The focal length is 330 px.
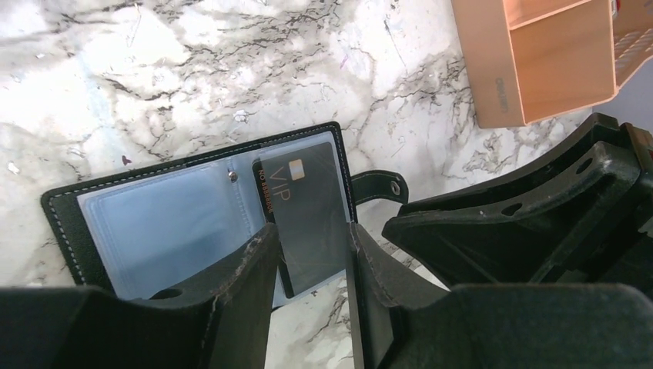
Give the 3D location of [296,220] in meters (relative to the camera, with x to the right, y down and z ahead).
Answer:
(-0.020, 0.019, 0.199)

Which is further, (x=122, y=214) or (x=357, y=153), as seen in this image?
(x=357, y=153)

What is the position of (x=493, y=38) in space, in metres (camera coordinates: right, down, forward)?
(0.134, -0.123, 0.271)

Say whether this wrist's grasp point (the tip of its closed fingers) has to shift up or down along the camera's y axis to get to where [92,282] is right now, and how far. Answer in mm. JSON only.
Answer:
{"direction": "down", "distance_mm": 22}

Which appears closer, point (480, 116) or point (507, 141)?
point (480, 116)

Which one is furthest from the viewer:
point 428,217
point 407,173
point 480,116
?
point 480,116

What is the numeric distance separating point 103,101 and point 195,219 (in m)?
0.067

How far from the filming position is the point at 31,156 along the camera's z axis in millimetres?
136

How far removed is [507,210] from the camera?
155 mm

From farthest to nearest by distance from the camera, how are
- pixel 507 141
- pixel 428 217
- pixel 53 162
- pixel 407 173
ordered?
pixel 507 141, pixel 407 173, pixel 428 217, pixel 53 162

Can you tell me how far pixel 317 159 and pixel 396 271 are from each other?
123mm

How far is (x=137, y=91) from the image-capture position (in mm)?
155

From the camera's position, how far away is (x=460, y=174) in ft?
1.021

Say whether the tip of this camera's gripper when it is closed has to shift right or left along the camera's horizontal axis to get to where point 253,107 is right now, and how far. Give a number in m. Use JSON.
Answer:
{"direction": "left", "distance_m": 0.036}

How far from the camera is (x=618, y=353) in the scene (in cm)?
3.1

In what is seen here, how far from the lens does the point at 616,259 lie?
5.00 inches

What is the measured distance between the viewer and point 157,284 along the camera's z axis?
0.518 ft

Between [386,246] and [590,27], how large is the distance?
241mm

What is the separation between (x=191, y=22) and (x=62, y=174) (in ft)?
0.305

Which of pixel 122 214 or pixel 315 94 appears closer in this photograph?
pixel 122 214

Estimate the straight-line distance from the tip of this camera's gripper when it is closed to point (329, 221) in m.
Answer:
0.065

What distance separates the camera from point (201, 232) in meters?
0.169

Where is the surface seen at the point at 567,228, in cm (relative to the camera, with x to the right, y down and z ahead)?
(10.0, 1.7, 14.0)

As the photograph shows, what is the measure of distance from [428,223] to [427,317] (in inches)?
5.81

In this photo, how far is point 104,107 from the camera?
148mm

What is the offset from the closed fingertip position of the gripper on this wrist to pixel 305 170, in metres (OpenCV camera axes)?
(-0.007, -0.030, 0.050)
